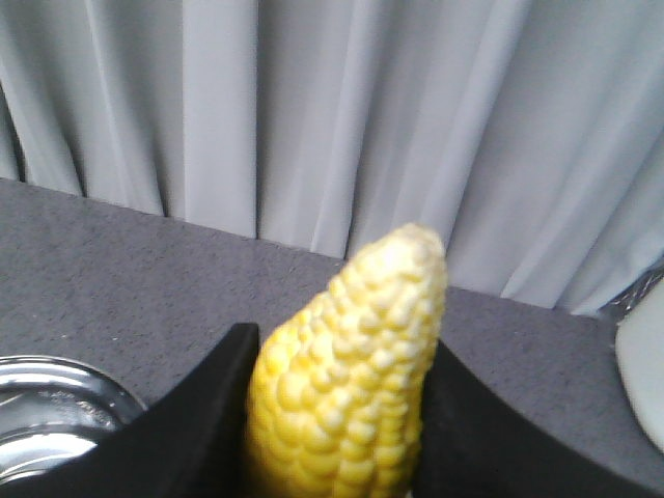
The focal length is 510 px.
| nearer of the point at column 237, row 360 and the point at column 101, row 84 | the point at column 237, row 360 |
| the point at column 233, row 451 distance from viewpoint | 9.3 cm |
| distant one of the point at column 582, row 250, the point at column 440, row 476 | the point at column 582, row 250 |
